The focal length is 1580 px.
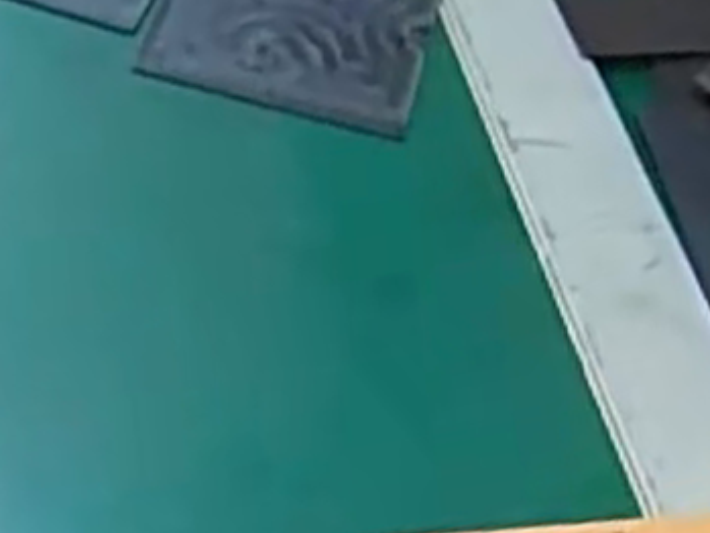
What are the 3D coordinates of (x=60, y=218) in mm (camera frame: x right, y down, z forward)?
(-77, -12, 410)

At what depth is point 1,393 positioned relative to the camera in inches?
14.89

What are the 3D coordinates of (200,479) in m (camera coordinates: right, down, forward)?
(-0.037, 0.050, 0.374)

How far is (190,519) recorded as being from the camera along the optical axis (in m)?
0.37

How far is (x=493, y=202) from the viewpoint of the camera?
17.35 inches

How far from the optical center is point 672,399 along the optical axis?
41.2 cm

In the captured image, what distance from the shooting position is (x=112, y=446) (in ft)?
1.23

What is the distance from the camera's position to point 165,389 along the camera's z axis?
386 millimetres

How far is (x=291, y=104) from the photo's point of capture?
448 mm

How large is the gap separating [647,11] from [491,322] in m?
0.14

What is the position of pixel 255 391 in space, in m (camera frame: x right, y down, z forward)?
(-0.025, 0.030, 0.389)

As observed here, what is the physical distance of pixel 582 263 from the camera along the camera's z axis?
43.0 centimetres

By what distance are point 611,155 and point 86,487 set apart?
7.25 inches

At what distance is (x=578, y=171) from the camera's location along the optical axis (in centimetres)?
45.0
